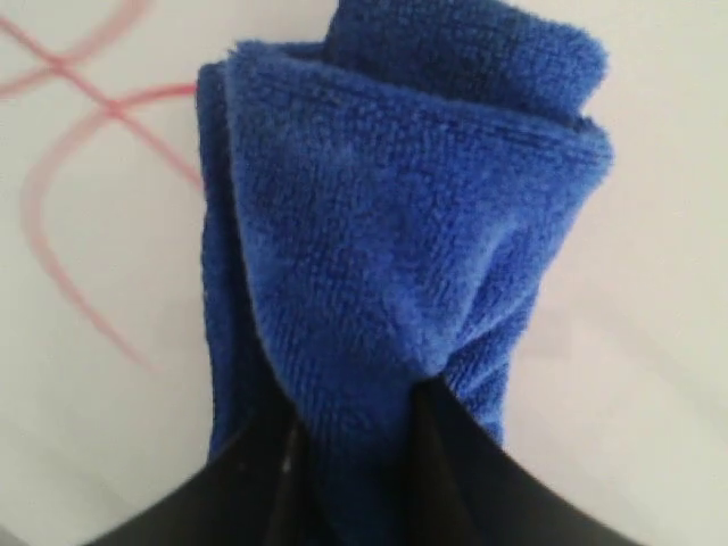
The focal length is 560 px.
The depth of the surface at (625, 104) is 13.2 cm.
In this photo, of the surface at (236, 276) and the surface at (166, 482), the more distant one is the surface at (166, 482).
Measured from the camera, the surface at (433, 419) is 8.3 cm away.
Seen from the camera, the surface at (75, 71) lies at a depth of 13.6 cm.
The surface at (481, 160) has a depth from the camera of 8.5 cm.
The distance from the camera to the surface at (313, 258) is 8.6 cm.
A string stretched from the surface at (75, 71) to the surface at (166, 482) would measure 10.8 cm.
